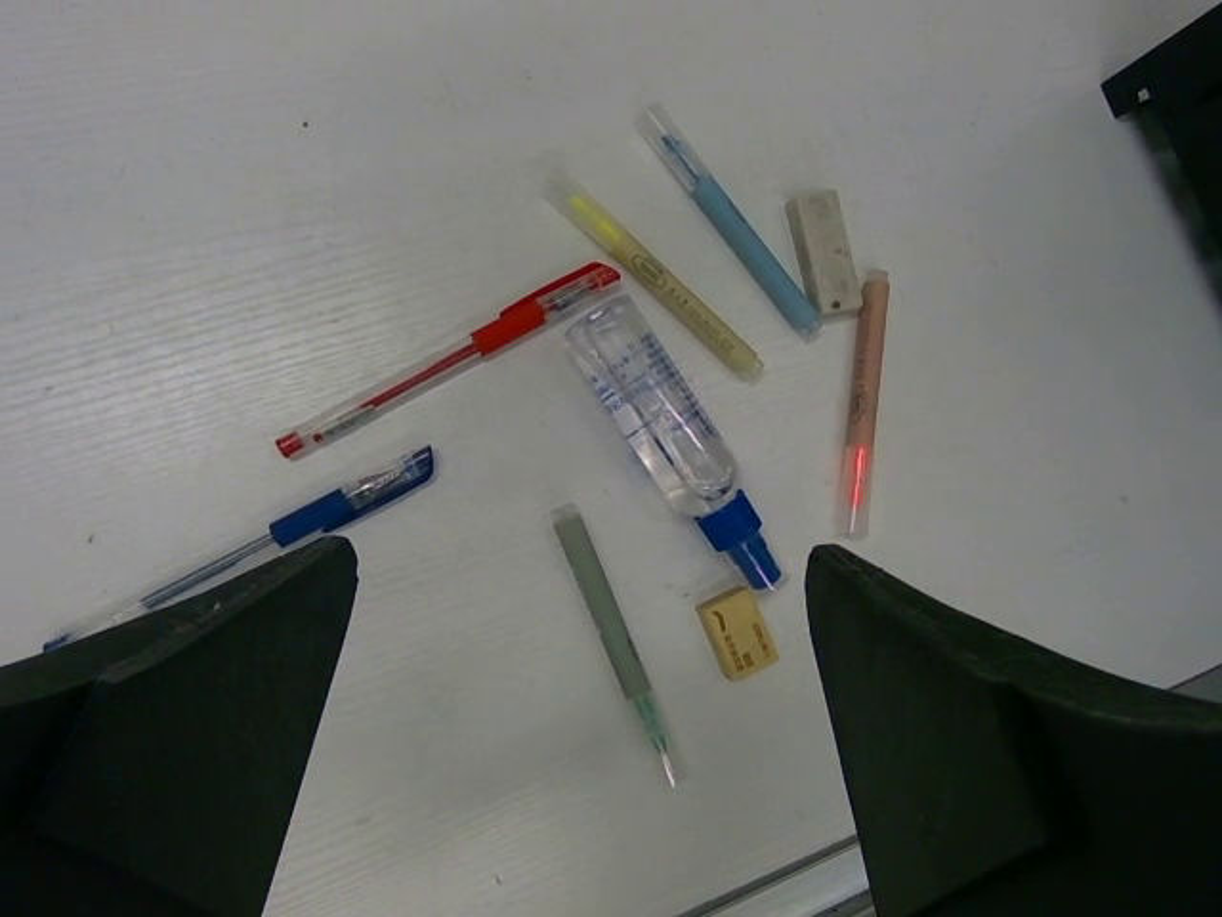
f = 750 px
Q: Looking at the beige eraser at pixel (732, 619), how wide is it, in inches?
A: Around 0.9 inches across.
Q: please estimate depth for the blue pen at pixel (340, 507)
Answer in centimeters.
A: Looks like 27.7 centimeters.
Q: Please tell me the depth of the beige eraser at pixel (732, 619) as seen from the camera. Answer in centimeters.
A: Depth: 30.1 centimeters.
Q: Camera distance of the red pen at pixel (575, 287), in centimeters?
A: 30.2 centimeters, roughly.
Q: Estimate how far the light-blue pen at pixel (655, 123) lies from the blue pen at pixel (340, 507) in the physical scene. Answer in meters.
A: Just about 0.208 meters.
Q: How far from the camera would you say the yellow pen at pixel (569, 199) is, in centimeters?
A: I'd estimate 30.8 centimeters.
